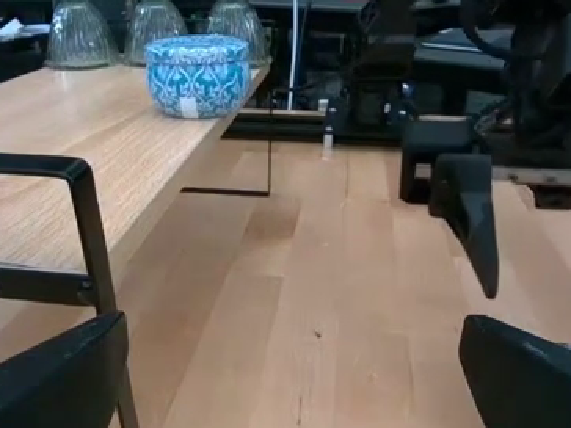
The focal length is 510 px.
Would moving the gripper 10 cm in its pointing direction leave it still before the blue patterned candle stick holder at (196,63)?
Yep.
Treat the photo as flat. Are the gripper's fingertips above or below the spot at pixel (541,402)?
Above.
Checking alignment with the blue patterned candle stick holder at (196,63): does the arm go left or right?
left
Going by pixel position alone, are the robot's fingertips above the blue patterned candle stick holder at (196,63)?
Nope.
